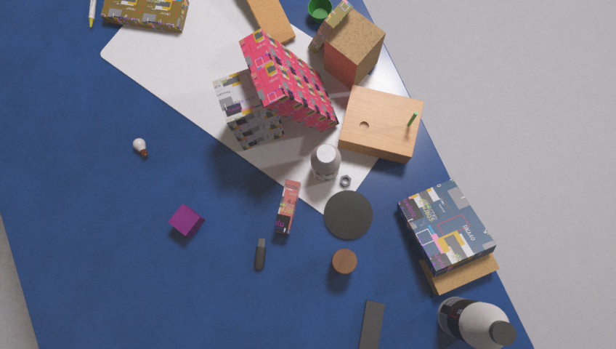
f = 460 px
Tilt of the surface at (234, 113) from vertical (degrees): 90 deg
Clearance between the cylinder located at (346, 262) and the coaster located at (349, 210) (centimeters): 1.9 centimeters
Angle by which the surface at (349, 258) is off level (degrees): 0 deg
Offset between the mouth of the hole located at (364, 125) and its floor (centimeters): 0.7 centimeters
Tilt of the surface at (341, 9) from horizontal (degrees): 15 deg
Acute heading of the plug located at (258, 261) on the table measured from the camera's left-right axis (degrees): 84 deg
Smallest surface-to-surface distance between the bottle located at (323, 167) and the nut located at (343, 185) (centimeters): 0.7 centimeters
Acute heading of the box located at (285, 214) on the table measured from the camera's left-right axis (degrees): 77 deg
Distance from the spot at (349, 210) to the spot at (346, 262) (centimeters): 10.8 centimeters
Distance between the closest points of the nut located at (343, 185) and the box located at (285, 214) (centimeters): 6.9 centimeters
